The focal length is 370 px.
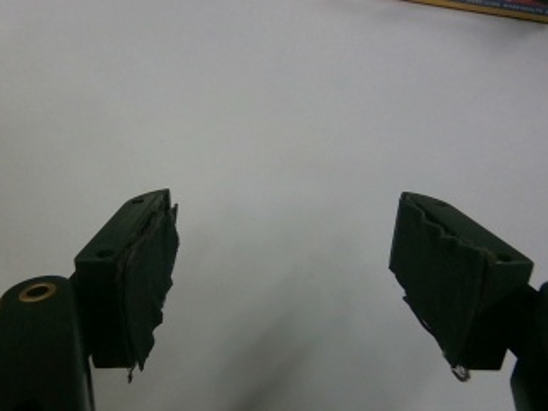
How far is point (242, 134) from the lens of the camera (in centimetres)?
20.6

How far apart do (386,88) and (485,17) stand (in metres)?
0.123

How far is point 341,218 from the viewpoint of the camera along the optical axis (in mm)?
178

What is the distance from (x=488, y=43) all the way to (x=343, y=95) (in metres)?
0.123

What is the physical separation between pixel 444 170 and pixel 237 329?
0.134 metres

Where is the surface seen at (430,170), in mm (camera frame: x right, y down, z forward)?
(81, -18, 198)

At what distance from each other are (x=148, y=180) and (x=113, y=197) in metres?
0.019

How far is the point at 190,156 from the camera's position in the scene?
195 millimetres

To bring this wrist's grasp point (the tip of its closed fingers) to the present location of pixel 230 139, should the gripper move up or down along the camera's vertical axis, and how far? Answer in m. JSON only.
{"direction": "up", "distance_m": 0.044}

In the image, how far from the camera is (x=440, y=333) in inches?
3.28

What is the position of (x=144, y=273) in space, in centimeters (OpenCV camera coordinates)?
(-2.8, 1.5, 7.8)

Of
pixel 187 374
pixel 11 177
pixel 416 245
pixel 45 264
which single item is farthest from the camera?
pixel 11 177

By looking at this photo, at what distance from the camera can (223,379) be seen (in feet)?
0.444

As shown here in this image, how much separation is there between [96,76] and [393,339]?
22.4cm

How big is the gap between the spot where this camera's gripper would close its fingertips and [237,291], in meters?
0.053

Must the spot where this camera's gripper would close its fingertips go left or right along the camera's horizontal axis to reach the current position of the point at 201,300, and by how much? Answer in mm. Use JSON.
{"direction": "left", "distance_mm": 32}

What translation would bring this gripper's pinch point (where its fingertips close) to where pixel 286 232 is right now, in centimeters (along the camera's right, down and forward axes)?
(0.3, 0.5, 5.8)

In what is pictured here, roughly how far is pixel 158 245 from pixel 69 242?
99 mm

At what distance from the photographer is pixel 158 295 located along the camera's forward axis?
87 millimetres

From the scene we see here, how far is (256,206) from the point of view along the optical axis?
0.588 ft

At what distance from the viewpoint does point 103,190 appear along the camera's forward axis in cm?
17.9

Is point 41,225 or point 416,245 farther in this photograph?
point 41,225

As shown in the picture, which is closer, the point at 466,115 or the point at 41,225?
the point at 41,225

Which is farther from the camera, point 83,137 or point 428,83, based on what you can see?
point 428,83

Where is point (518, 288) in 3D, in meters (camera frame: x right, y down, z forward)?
(0.046, 0.016, 0.072)

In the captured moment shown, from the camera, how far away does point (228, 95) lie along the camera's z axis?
0.225 meters

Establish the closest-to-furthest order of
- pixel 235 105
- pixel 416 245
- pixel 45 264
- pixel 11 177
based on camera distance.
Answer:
pixel 416 245
pixel 45 264
pixel 11 177
pixel 235 105
